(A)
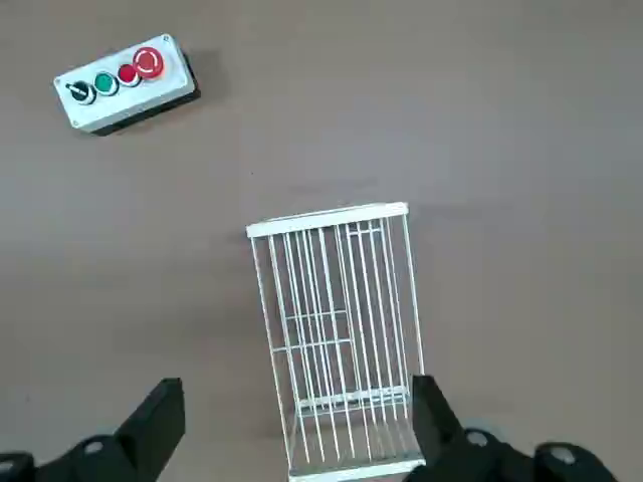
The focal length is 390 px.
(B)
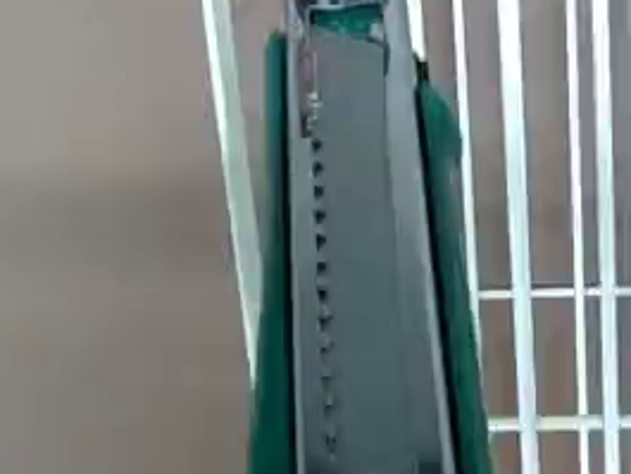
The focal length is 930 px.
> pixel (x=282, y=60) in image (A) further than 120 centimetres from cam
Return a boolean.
False
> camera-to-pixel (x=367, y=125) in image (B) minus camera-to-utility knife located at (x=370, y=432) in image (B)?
Around 2.8 centimetres deeper.
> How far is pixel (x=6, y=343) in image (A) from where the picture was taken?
Pixel (x=6, y=343) in image (A) sits about 61.7 centimetres away.
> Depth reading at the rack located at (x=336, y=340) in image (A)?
53.2 centimetres from the camera.
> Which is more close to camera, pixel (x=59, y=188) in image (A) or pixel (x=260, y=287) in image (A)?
The nearer one is pixel (x=260, y=287) in image (A).
